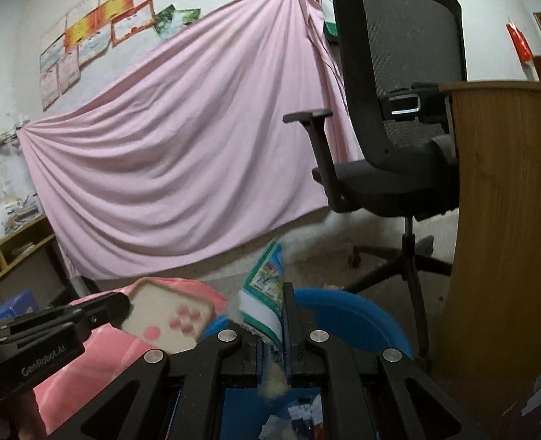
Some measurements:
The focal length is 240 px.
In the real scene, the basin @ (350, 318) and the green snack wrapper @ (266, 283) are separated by 212 millimeters, point to point.
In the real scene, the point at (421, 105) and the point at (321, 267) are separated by 868 millimeters, point to point.
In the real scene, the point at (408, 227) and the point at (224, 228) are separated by 781 millimeters, point to point.
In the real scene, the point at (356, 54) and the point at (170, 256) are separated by 1134 millimeters, point to point.
